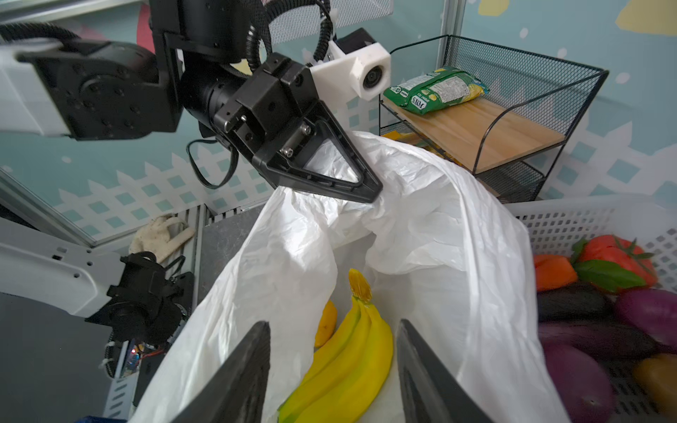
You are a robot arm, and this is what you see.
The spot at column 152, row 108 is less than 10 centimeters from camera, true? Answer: no
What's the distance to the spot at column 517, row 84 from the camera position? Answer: 49.8 centimeters
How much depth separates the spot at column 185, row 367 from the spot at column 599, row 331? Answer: 16.2 centimeters
